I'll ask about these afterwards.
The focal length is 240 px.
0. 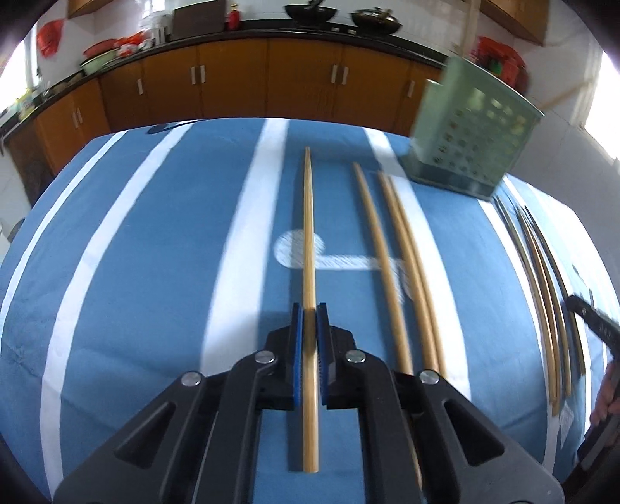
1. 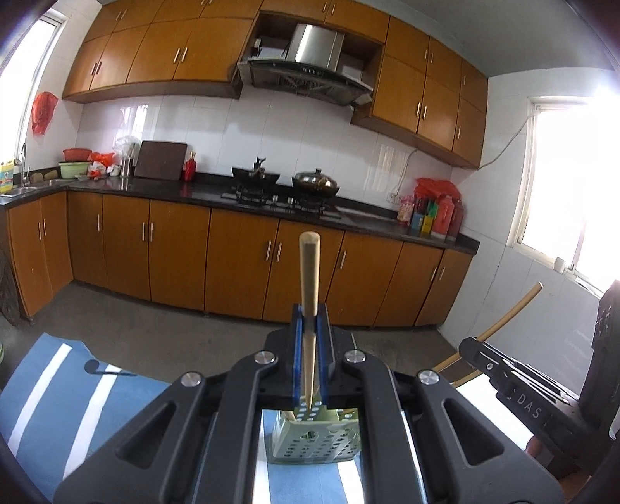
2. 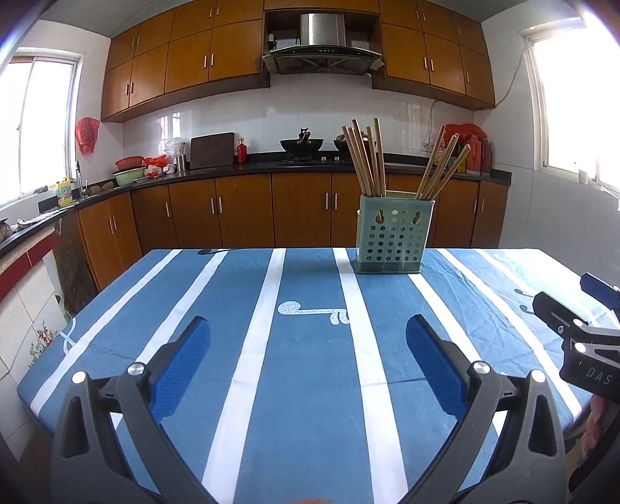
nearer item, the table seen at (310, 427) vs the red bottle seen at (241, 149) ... The table.
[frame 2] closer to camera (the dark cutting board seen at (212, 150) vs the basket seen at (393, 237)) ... The basket.
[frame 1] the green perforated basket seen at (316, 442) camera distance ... 21 cm.
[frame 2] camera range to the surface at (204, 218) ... 151 cm.
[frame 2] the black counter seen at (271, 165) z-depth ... 151 cm.
